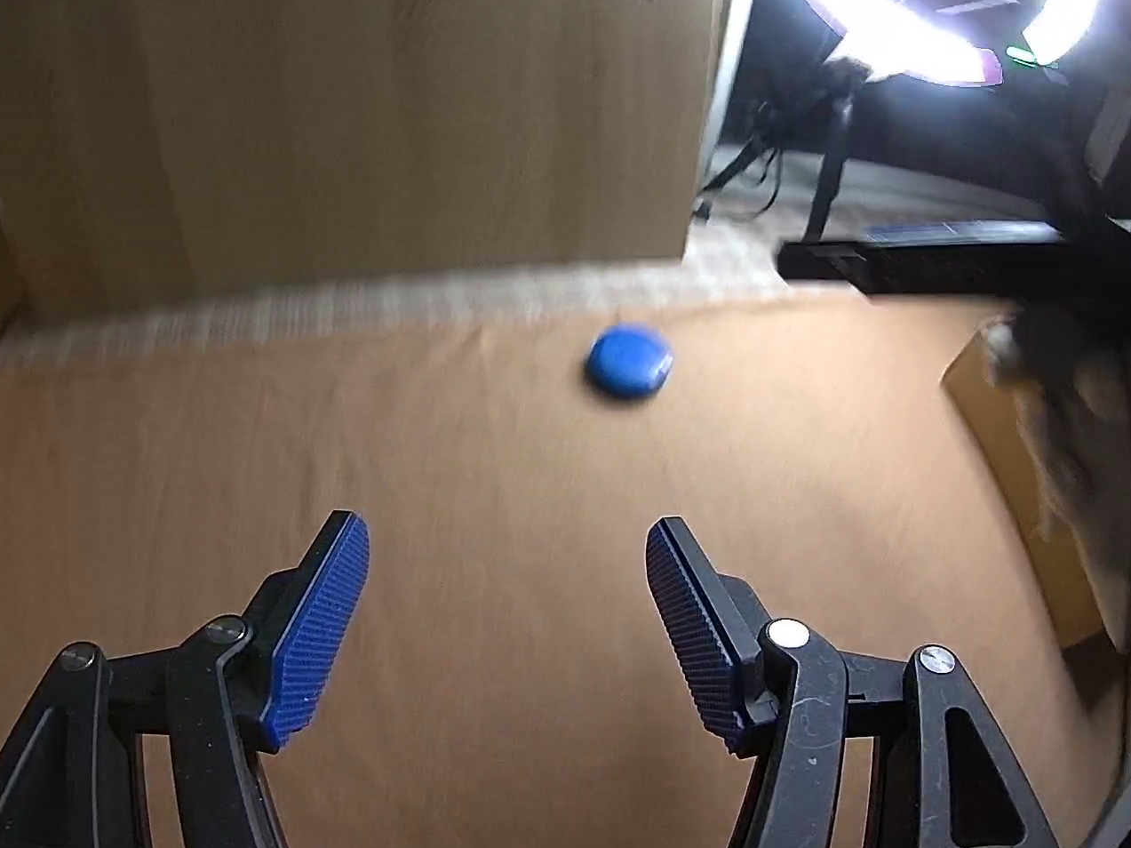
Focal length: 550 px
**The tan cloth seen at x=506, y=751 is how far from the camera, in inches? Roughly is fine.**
Looks like 8 in.

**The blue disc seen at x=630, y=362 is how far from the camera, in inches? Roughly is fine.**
Looks like 13 in.

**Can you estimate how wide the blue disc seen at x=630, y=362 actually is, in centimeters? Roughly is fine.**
Maybe 5 cm.

